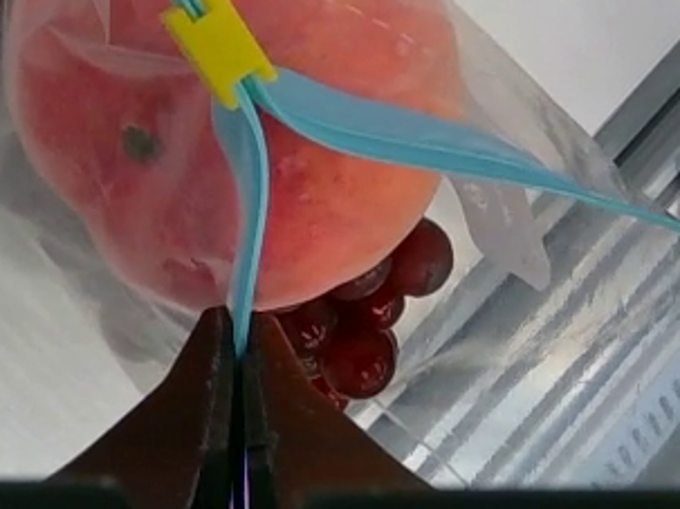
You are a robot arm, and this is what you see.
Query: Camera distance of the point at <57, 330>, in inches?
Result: 10.7
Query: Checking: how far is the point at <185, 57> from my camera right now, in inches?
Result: 4.9
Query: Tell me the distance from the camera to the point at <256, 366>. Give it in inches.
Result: 4.5
